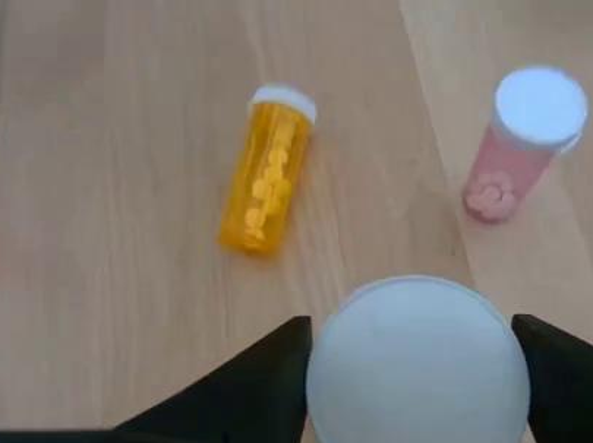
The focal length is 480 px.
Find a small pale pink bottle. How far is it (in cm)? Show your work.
Location: (539, 113)
Opposite edges: (485, 133), (555, 157)
Span in pixels = sqrt((555 - 485)**2 + (157 - 133)**2) = 74 px
Physical span ~ 2.2 cm
Depth = focal length * physical span / span in pixels = 480 * 2.2 / 74 = 14.3 cm
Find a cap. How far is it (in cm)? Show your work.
Location: (418, 388)
Opposite edges: (308, 390), (529, 390)
Span in pixels = 529 - 308 = 221 px
Physical span ~ 4.4 cm
Depth = focal length * physical span / span in pixels = 480 * 4.4 / 221 = 9.6 cm
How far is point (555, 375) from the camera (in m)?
0.08
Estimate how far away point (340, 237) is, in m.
0.19
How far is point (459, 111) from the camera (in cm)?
20.5
